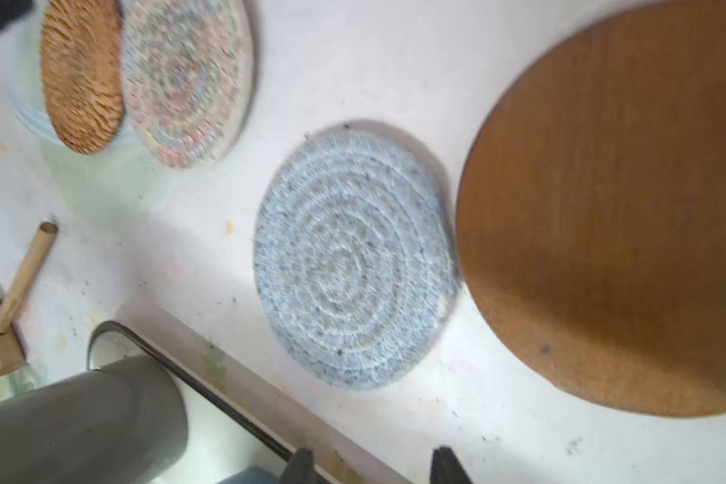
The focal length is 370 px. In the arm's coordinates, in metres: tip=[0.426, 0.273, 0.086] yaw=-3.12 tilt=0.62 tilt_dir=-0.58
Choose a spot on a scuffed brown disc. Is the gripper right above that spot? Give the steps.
Scuffed brown disc: pixel (683, 220)
Where the gripper would land: (450, 367)
Offset right in the image ≈ 0.068 m
Offset up in the image ≈ 0.059 m
Image right, in the arm's axes = (cos(yaw), sin(yaw)) = (cos(-3.12), sin(-3.12)) = (-1.000, -0.022)
Image up, in the arm's axes = (-sin(yaw), cos(yaw)) = (0.022, -1.000)
Move = offset right × image right + offset up × image up = 0.068 × (-1.000, -0.022) + 0.059 × (0.022, -1.000) = (-0.067, -0.060) m
Target = tip + move = (0.426, 0.273) + (-0.067, -0.060) = (0.359, 0.213) m
Length of the move = √((-0.067)² + (-0.060)²) = 0.090 m
Lined up (within 0.02 m)? 0.090 ≥ 0.02, so no
